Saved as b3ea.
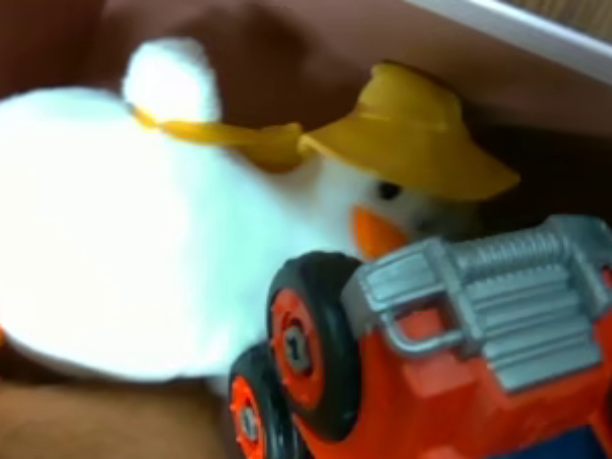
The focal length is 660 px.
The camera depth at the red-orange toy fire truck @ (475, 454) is 4.2 inches.
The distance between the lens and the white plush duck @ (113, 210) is 5.4 inches.
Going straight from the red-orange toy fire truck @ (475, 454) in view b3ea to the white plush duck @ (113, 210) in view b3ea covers 3.3 inches.
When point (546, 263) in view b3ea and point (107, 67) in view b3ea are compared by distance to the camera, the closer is point (546, 263) in view b3ea.
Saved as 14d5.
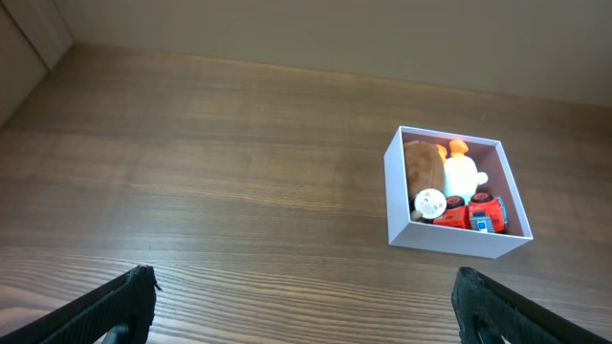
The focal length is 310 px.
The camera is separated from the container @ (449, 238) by 18.7 inches.
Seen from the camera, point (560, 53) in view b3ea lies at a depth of 4.0 inches.
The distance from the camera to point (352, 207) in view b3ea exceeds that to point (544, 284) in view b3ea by 1.8 inches.
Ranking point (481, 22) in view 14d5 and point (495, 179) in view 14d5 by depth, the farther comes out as point (481, 22) in view 14d5.
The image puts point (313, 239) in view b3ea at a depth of 5.9 inches.
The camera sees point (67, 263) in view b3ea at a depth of 5.4 inches.
